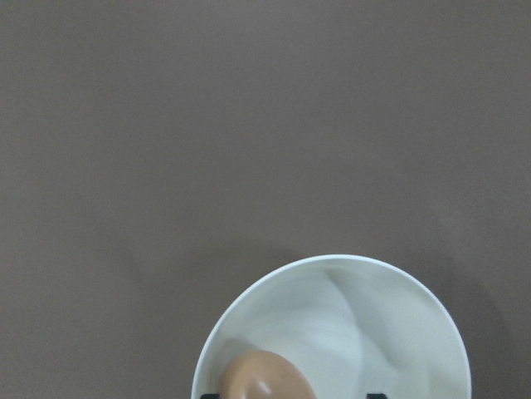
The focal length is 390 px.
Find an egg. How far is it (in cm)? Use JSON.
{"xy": [259, 374], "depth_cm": 17.5}
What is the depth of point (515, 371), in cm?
22.2
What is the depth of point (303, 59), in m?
0.213
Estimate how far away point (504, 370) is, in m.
0.221
